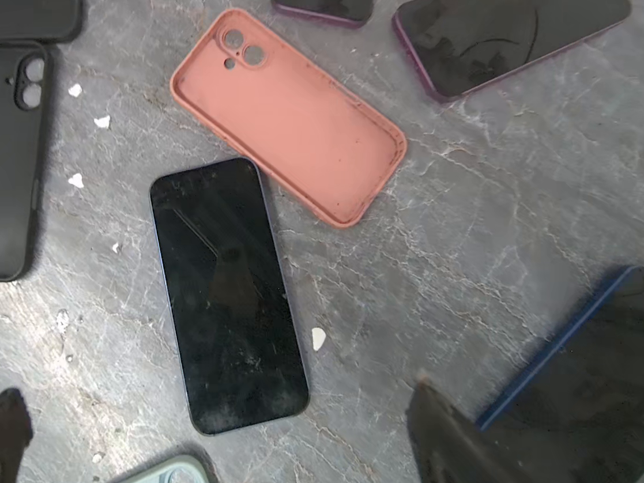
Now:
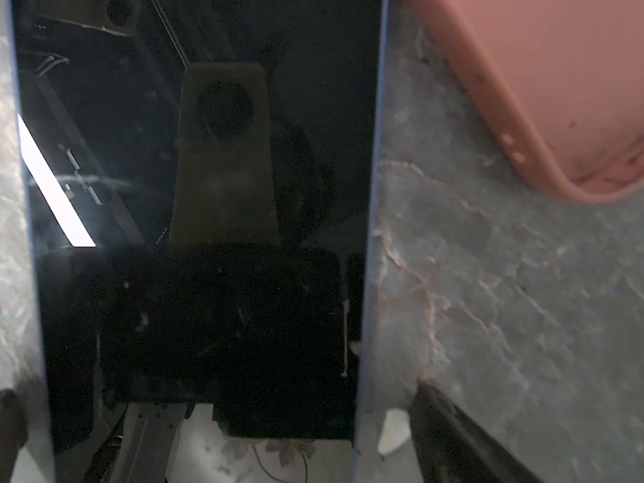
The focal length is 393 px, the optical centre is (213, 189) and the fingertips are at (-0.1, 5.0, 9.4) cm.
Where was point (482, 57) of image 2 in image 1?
[300, 188]
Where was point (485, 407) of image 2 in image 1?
[350, 318]
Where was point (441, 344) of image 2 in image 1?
[323, 295]
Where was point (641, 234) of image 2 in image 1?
[380, 235]
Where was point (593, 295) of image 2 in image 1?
[373, 262]
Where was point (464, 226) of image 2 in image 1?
[315, 247]
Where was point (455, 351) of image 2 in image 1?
[330, 296]
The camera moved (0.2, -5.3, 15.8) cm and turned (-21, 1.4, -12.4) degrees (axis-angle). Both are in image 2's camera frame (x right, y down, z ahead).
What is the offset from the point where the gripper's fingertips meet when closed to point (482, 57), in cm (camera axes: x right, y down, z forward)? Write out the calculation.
Match in image 1: (300, 188)
Lens distortion: small
Corrected for the turn = (300, 188) rotated by (21, -1.4, 12.4) degrees = (309, 58)
Parallax in x = 309 - 482 = -173 px
Pixels from centre = 309 - 213 = 96 px
Depth = (focal length * move right - pixels from centre * move ahead) / parallax = (393 * 0.2 - 96 * 15.8) / (-173) = (78.6 - 1516.8) / (-173) = -1438.2 / (-173) = 8.3 cm
Right of the camera ~ 5.7 cm
Down from the camera ~ -2.6 cm
From the fingertips = (right, down, depth) - fingertips = (5.7, -2.6, 8.3) - (-0.1, 5.0, 9.4) = (5.8, -7.6, -1.1) cm
Between the fingers? no
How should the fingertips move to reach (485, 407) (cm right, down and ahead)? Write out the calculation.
Match in image 1: (350, 318)
Lens distortion: small
Corrected for the turn = (350, 318) rotated by (21, -1.4, 12.4) degrees = (318, 194)
Parallax in y = 194 - 407 = -213 px
Pixels from centre = 194 - 189 = 5 px
Depth = (focal length * move down - pixels from centre * move ahead) / parallax = (393 * (-5.3) - 5 * 15.8) / (-213) = (-2082.9 - 79) / (-213) = -2161.9 / (-213) = 10.1 cm
Right of the camera ~ 7.0 cm
Down from the camera ~ 5.3 cm
From the fingertips = (right, down, depth) - fingertips = (7.0, 5.3, 10.1) - (-0.1, 5.0, 9.4) = (7.1, 0.3, 0.7) cm
Between the fingers? no
